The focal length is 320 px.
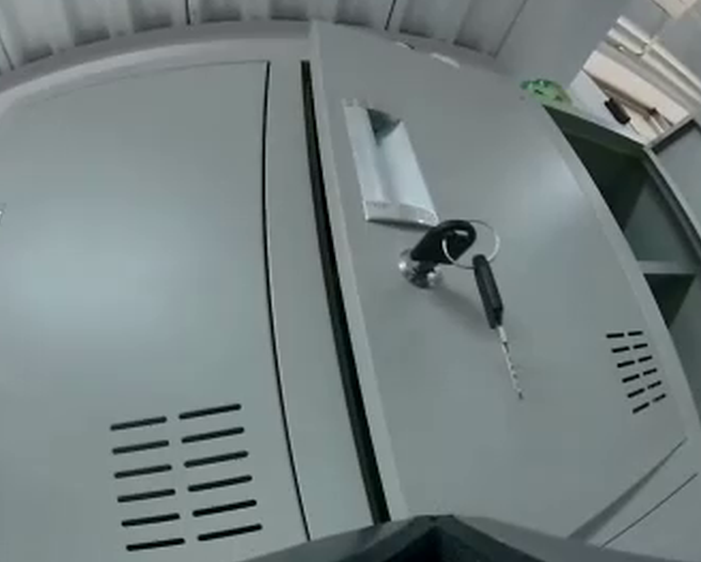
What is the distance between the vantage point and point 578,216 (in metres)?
0.251

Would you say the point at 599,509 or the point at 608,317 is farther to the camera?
the point at 608,317

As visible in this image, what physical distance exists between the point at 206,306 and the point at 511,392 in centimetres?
16.8

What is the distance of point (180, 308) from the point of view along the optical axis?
0.164 metres

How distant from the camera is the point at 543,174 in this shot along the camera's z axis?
27.2 cm

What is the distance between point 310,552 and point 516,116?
406 millimetres

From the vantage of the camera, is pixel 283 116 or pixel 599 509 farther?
pixel 283 116

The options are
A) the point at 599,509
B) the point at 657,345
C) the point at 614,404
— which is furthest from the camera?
the point at 657,345

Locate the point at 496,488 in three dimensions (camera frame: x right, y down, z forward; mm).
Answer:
(69, 101, 125)

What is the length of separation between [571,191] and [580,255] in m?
0.083

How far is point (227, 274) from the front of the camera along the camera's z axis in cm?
17.7

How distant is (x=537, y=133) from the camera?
1.023ft

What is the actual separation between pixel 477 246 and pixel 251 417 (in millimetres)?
170

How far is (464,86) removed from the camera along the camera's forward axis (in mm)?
327

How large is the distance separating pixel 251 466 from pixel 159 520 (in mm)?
49

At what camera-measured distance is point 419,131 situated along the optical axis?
259mm

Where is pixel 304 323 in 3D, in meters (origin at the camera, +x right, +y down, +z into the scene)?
(-0.024, 0.021, 0.166)

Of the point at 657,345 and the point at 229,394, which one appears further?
the point at 657,345

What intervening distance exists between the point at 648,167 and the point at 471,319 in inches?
20.97

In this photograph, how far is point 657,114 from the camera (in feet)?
10.640

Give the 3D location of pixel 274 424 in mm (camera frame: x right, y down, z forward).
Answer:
(-36, 63, 139)

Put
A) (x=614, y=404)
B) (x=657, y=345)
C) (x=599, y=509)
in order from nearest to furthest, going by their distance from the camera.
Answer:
(x=599, y=509), (x=614, y=404), (x=657, y=345)

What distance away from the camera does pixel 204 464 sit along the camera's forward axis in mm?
126
